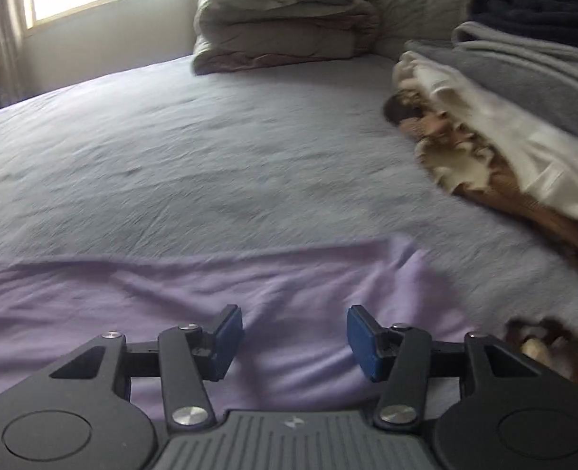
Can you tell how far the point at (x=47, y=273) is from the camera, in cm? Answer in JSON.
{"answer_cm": 20.8}

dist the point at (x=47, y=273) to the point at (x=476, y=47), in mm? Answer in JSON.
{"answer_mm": 389}

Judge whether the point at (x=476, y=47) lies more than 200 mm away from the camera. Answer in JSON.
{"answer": true}

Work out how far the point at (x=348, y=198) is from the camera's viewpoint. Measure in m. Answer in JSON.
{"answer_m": 0.268}

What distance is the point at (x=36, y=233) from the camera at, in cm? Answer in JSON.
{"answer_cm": 26.7}

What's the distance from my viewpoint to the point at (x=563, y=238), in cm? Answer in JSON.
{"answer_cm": 18.1}

